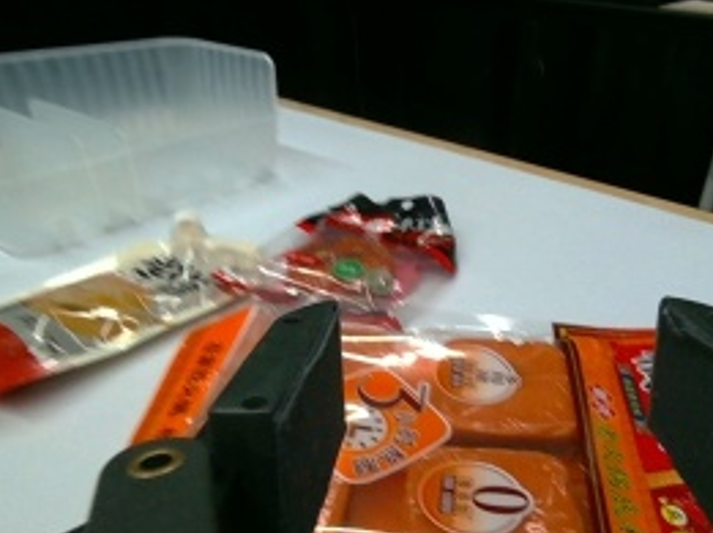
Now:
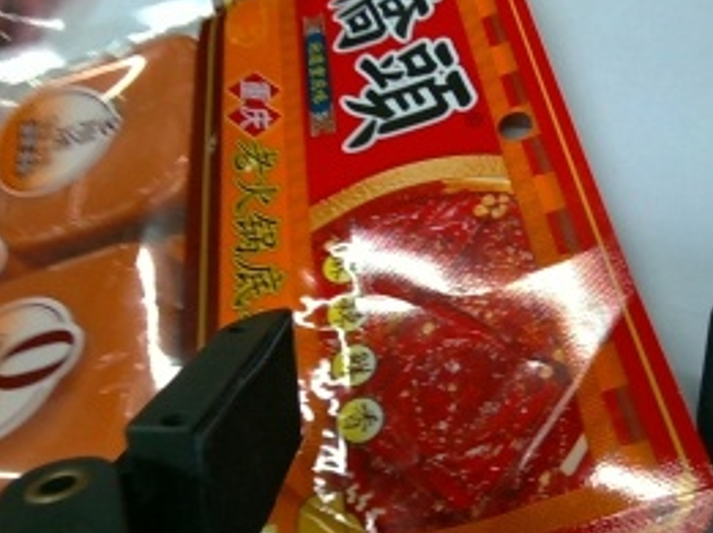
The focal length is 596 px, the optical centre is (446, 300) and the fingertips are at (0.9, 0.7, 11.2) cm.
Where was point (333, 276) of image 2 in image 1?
[669, 519]
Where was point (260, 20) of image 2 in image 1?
[594, 354]
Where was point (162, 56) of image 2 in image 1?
[543, 353]
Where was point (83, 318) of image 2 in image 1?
[528, 487]
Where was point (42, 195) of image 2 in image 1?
[472, 404]
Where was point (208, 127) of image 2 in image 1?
[583, 406]
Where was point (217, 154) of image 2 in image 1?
[589, 423]
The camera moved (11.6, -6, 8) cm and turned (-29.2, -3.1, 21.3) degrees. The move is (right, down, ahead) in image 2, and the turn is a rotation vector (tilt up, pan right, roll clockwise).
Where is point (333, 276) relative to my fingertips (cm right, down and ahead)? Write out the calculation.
Same point in image 1: (669, 519)
Lens distortion: small
Without the rotation = (669, 519) rotated by (29.2, 3.1, -21.3) degrees = (711, 111)
Disparity in x = 711 − 333 = 378 px
Pixels from centre = 711 − 446 = 265 px
Depth = (focal length × move right − pixels from centre × move ahead) / disparity = (596 × 11.6 − 265 × 8) / 378 = (6913.6 − 2120) / 378 = 4793.6 / 378 = 12.7 cm
Right of the camera = (x − centre x) × depth / focal length = (333 − 446) × 12.7 / 596 = -2.4 cm
Down from the camera = (y − centre y) × depth / focal length = (276 − 300) × 12.7 / 596 = -0.5 cm
Offset = (right, down, depth) − fingertips = (-2.4, -0.5, 12.7) − (0.9, 0.7, 11.2) = (-3.3, -1.2, 1.5) cm
Between the fingers? no
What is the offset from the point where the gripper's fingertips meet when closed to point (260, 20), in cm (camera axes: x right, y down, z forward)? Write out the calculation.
Same point in image 1: (594, 354)
Lens distortion: small
Without the rotation = (594, 354) rotated by (29.2, 3.1, -21.3) degrees = (597, -36)
Disparity in x = 597 − 260 = 337 px
Pixels from centre = 597 − 446 = 151 px
Depth = (focal length × move right − pixels from centre × move ahead) / disparity = (596 × 11.6 − 151 × 8) / 337 = (6913.6 − 1208) / 337 = 5705.6 / 337 = 16.9 cm
Right of the camera = (x − centre x) × depth / focal length = (260 − 446) × 16.9 / 596 = -5.3 cm
Down from the camera = (y − centre y) × depth / focal length = (20 − 300) × 16.9 / 596 = -7.9 cm
Offset = (right, down, depth) − fingertips = (-5.3, -7.9, 16.9) − (0.9, 0.7, 11.2) = (-6.2, -8.6, 5.7) cm
Between the fingers? no
